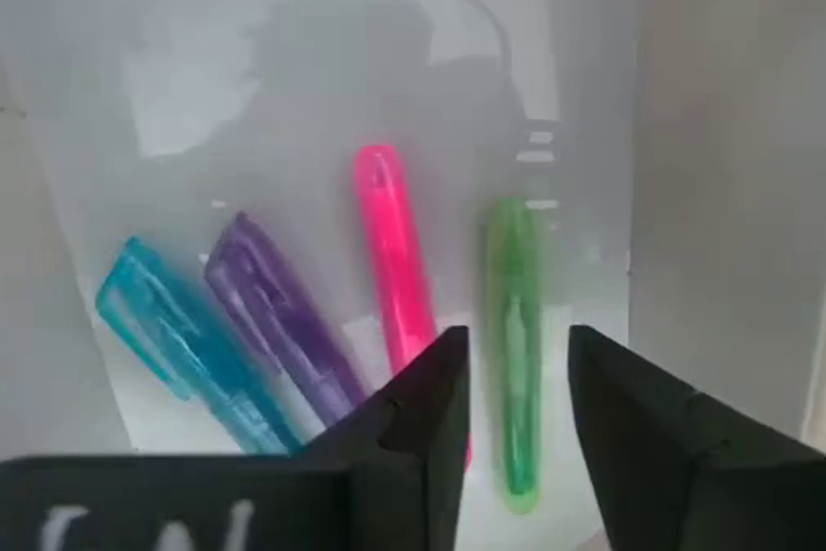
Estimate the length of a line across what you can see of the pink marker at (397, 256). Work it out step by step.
True span ~ 1.0 cm
Edge pixels: (373, 261), (419, 252)
Span in the image = sqrt((419 - 373)**2 + (261 - 252)**2) = 47 px
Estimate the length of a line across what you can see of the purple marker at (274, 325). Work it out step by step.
True span ~ 1.5 cm
Edge pixels: (249, 343), (310, 302)
Span in the image = sqrt((310 - 249)**2 + (343 - 302)**2) = 73 px
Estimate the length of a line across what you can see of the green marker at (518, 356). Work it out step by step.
True span ~ 1.3 cm
Edge pixels: (488, 356), (540, 356)
Span in the image = 540 - 488 = 52 px
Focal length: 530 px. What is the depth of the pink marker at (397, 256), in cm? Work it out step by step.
Distance = focal length * true span / span in the image = 530 * 1.0 / 47 = 11.3 cm
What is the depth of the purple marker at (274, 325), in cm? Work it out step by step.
Distance = focal length * true span / span in the image = 530 * 1.5 / 73 = 10.9 cm
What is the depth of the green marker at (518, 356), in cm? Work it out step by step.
Distance = focal length * true span / span in the image = 530 * 1.3 / 52 = 13.2 cm
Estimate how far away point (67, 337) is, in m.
0.11
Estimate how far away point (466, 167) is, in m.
0.12
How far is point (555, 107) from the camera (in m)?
0.12
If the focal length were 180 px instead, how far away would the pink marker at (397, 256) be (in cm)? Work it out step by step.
Distance = focal length * true span / span in the image = 180 * 1.0 / 47 = 3.8 cm
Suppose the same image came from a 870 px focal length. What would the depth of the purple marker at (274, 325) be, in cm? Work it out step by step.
Distance = focal length * true span / span in the image = 870 * 1.5 / 73 = 17.9 cm
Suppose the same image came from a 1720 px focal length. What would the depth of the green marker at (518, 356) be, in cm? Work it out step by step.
Distance = focal length * true span / span in the image = 1720 * 1.3 / 52 = 43.0 cm
